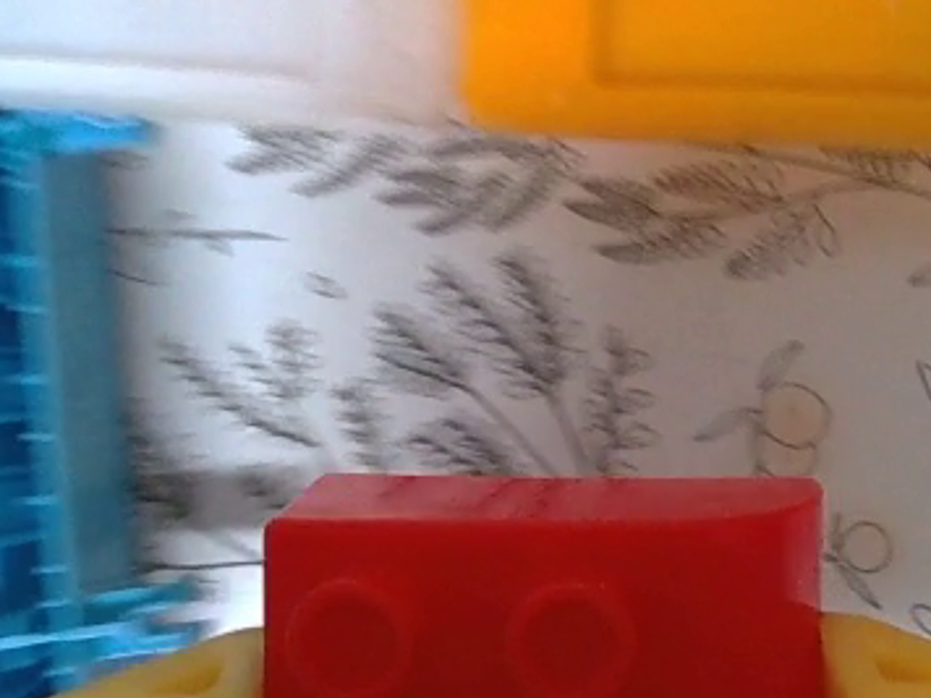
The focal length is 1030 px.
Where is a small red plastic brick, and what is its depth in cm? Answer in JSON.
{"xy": [542, 691], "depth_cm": 7.2}
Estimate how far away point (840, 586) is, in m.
0.140
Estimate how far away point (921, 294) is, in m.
0.144
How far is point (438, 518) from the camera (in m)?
0.075
